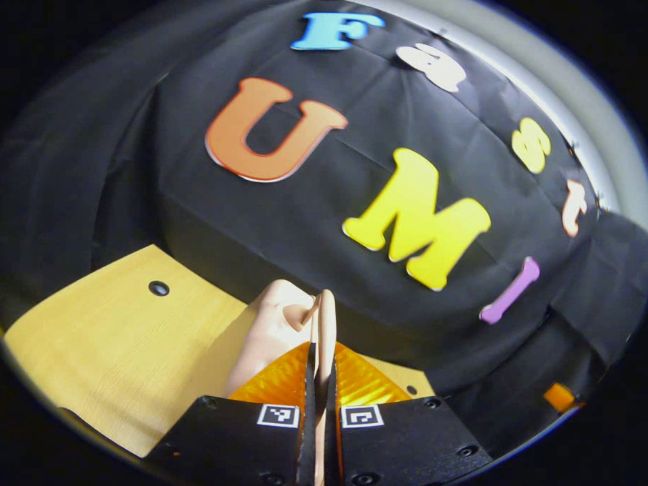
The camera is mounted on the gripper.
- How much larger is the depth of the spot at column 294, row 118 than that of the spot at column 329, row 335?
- 12.7 in
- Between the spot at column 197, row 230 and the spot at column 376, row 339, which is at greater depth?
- the spot at column 376, row 339
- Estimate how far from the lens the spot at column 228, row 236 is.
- 19.8 in
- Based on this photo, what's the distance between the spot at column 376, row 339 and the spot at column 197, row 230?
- 23.8 in
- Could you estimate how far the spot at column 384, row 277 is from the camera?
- 21.5 in
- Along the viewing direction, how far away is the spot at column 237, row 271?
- 21.0 in
